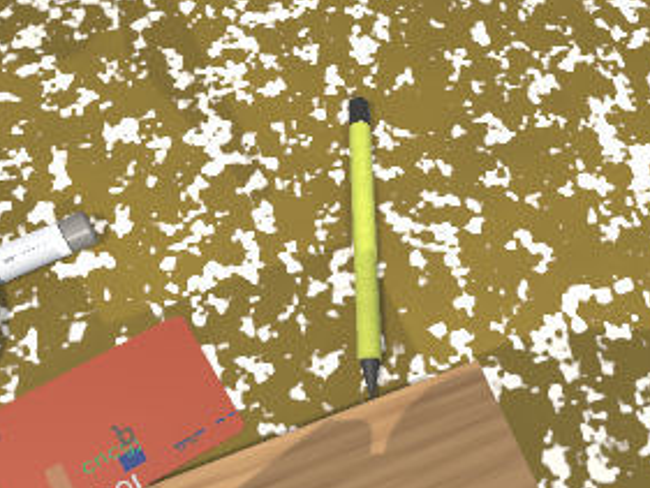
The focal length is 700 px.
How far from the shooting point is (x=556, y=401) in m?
0.258

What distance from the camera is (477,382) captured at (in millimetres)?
198

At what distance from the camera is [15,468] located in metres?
0.250

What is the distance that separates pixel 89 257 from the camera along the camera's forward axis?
29.1cm

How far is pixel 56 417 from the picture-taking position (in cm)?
25.9

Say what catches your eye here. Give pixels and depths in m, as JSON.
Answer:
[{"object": "card", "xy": [107, 426], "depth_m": 0.257}, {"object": "pen", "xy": [364, 244], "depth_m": 0.281}]
